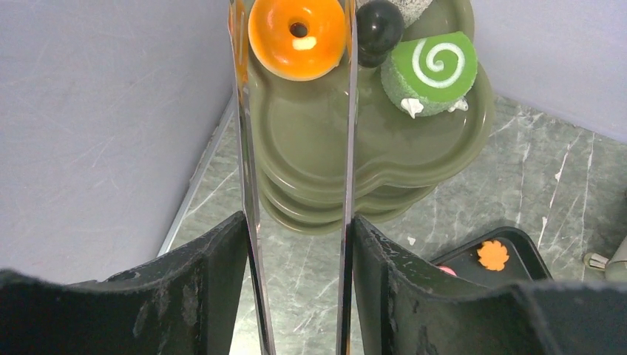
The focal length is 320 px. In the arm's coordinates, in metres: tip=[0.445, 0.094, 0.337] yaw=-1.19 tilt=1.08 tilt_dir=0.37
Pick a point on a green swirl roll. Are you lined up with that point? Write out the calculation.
Green swirl roll: at (429, 66)
Spot straight below the gripper: (302, 233)
Offset right in the image ≈ 0.081 m
Offset up in the image ≈ 0.101 m
Image right, in the arm's axes = (cos(yaw), sin(yaw)) = (cos(-1.19), sin(-1.19)) = (0.372, -0.928)
Image up, in the arm's axes = (-sin(yaw), cos(yaw)) = (0.928, 0.372)
Move = offset right × image right + offset up × image up = 0.081 × (0.372, -0.928) + 0.101 × (0.928, 0.372) = (0.124, -0.038) m
Goal = tip + move = (0.445, 0.094) + (0.124, -0.038) = (0.569, 0.056) m
Distance to move = √(0.124² + (-0.038)²) = 0.130 m
Lined up (within 0.02 m)? 0.130 ≥ 0.02, so no
